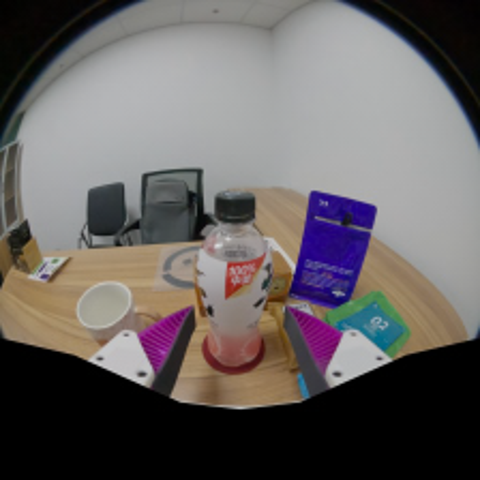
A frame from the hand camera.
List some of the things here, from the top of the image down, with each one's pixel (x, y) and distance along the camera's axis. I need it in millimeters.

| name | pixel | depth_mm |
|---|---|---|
| gray office chair | [193, 178] | 1137 |
| black chair | [172, 200] | 1009 |
| black chair | [106, 213] | 1130 |
| purple pouch bag | [337, 230] | 278 |
| plastic drink bottle | [234, 273] | 132 |
| small cardboard box | [281, 283] | 291 |
| white mug | [106, 309] | 210 |
| green packet | [373, 316] | 234 |
| red round coaster | [215, 363] | 208 |

